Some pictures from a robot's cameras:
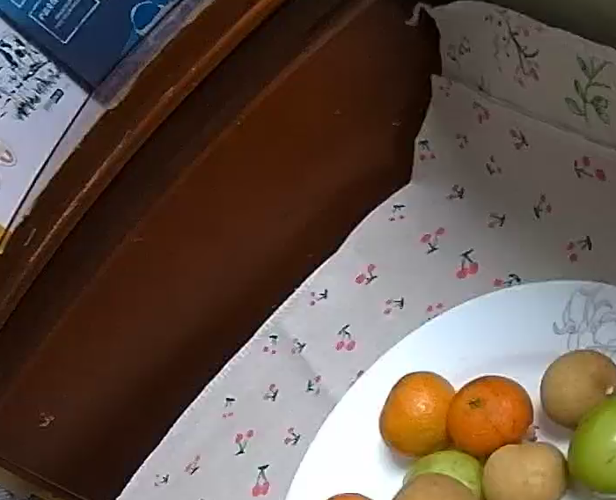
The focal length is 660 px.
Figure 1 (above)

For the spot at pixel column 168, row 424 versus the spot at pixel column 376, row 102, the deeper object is the spot at pixel column 168, row 424.
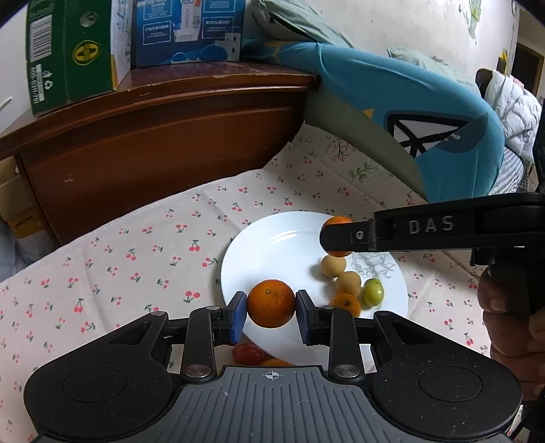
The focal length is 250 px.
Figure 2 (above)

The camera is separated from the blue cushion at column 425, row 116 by 24 centimeters.
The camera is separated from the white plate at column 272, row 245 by 30 centimeters.
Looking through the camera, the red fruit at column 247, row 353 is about 19 centimeters away.
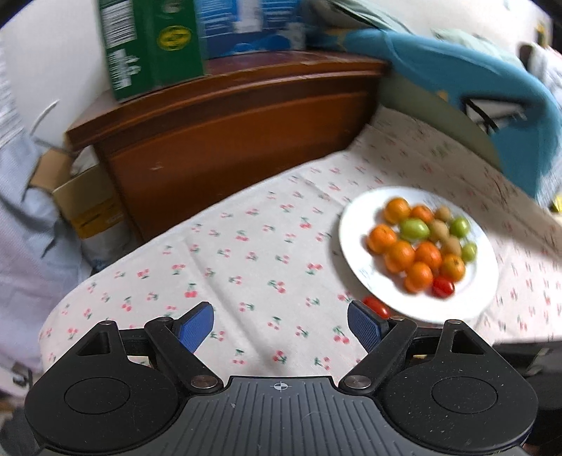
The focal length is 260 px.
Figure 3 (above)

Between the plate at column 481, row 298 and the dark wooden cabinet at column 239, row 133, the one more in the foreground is the plate.
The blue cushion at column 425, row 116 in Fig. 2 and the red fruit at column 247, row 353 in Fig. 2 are 31 centimeters apart.
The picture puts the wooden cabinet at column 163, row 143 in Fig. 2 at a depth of 31 centimeters.
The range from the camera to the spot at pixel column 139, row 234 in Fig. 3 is 36 centimeters.
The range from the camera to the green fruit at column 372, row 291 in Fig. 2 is 24 centimeters.
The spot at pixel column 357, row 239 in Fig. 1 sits 38 centimeters from the camera.
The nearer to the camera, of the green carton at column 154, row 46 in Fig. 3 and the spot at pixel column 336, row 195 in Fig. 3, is the green carton at column 154, row 46 in Fig. 3.
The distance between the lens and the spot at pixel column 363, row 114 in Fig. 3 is 41 centimeters.
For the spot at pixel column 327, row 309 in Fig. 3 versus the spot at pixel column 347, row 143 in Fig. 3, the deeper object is the spot at pixel column 347, row 143 in Fig. 3.
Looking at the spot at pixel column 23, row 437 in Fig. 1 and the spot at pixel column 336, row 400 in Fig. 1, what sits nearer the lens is the spot at pixel column 336, row 400 in Fig. 1.
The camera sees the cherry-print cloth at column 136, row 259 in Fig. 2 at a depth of 26 centimeters.
